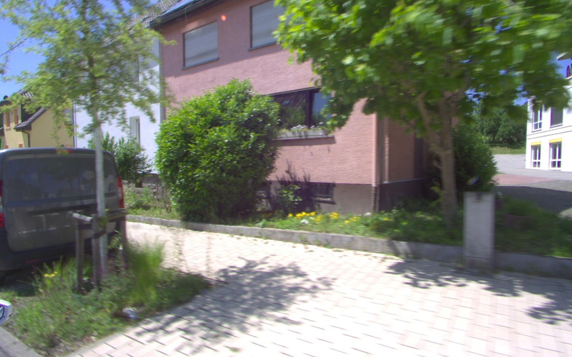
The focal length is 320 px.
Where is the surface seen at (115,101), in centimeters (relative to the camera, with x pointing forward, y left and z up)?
(402, 208, 91)

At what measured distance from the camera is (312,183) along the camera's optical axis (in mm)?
8957

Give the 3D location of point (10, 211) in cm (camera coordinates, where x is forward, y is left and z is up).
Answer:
(428, 355, -41)

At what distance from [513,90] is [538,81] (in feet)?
5.55

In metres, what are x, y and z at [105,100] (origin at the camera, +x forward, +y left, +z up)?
(4.02, 2.20, 0.91)

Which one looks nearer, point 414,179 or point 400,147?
point 400,147

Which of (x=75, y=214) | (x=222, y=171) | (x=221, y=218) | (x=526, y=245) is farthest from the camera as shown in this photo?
(x=221, y=218)

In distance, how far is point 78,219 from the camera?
3.92 meters

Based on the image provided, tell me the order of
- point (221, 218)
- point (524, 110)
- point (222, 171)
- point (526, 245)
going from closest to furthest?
1. point (526, 245)
2. point (524, 110)
3. point (222, 171)
4. point (221, 218)

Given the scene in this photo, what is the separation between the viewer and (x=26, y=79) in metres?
3.37

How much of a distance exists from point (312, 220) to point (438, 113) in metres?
3.08

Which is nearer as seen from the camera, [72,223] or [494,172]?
[72,223]

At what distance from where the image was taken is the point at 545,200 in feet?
34.3

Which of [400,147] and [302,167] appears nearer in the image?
[400,147]

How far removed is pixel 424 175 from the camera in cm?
1010

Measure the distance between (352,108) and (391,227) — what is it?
212 cm

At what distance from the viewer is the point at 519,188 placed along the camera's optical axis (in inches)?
561

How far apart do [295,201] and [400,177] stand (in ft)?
9.82

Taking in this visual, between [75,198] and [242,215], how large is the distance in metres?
3.93

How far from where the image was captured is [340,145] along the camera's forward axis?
835 centimetres

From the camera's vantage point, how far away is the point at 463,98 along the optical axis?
526 cm

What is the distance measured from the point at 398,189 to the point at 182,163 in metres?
5.40

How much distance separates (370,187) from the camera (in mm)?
7820
